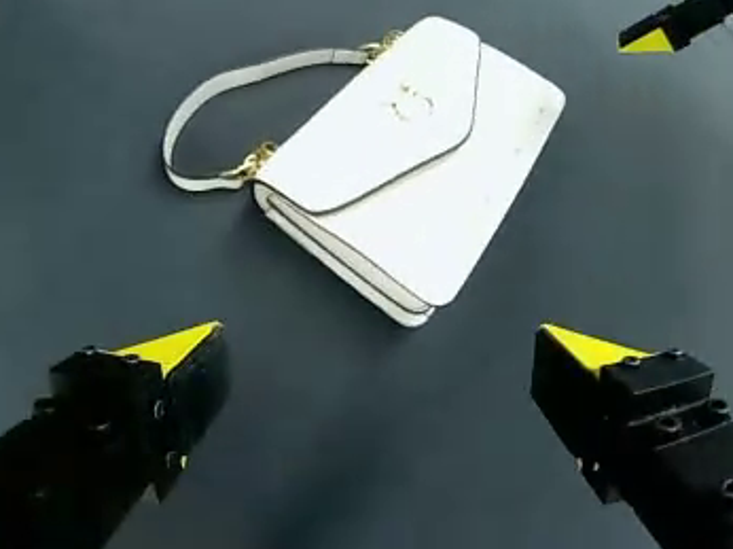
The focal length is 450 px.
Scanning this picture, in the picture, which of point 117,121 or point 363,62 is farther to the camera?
point 363,62

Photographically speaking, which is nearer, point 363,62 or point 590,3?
point 363,62

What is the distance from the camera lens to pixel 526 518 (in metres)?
0.271

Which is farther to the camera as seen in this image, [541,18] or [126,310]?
[541,18]

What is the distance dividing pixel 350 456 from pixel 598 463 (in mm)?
210

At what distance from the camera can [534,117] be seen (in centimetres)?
29.1

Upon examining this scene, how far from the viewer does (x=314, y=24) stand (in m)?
0.350

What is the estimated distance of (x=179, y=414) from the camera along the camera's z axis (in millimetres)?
91

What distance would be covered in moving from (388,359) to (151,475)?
0.219 m

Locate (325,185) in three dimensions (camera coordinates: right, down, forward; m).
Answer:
(-0.023, -0.049, 0.247)

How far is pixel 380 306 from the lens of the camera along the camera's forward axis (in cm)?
29.0

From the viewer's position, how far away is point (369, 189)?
0.825 feet

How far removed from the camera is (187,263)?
0.278 m

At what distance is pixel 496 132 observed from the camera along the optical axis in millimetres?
281

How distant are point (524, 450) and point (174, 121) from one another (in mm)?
341

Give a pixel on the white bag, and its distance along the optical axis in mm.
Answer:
[412, 162], 260 mm

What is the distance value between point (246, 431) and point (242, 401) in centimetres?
1.9

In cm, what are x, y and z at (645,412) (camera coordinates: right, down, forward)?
(5.0, 2.8, 6.8)
